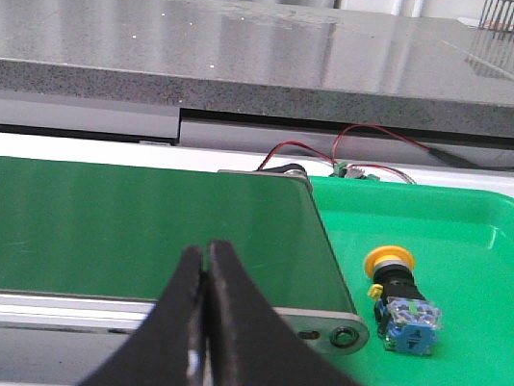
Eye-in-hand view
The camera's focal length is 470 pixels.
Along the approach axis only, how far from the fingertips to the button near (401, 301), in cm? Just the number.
17.2
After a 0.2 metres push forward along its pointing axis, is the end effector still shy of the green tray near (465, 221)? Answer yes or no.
Yes
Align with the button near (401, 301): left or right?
right
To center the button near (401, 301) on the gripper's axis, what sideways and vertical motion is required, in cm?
right: 13.1, down: 13.9
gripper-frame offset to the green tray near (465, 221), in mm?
right: 251, down: 158, forward: 318
